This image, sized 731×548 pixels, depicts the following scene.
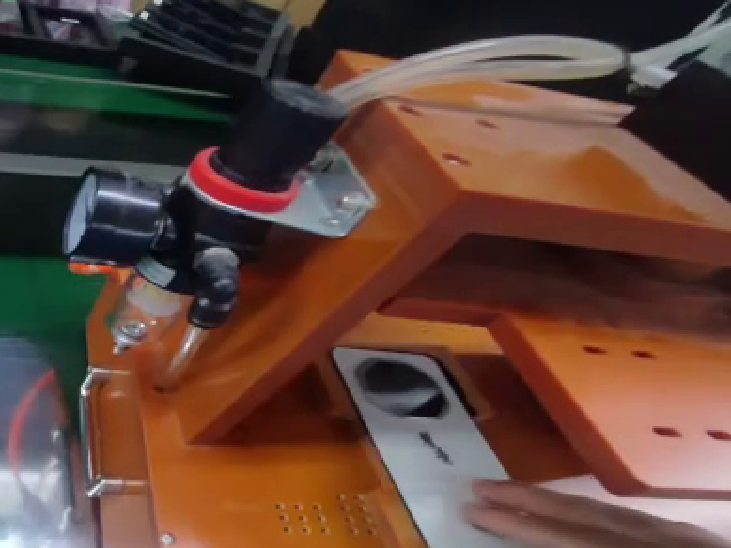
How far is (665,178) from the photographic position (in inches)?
10.18

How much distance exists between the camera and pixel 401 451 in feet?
1.141

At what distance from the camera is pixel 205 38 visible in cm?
104.3

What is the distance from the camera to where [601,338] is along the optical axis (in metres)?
0.260

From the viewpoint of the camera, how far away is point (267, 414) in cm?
33.4

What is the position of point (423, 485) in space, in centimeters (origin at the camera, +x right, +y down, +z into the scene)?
(3.2, 14.1, 33.0)

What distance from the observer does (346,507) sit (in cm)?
30.6

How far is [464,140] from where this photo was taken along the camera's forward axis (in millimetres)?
223

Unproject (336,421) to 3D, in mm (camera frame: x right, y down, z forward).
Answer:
(-10, 108, 355)

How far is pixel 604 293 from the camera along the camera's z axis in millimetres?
286

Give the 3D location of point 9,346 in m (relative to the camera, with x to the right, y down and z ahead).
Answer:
(-0.248, 0.061, 0.398)

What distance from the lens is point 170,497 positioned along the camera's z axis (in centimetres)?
25.6
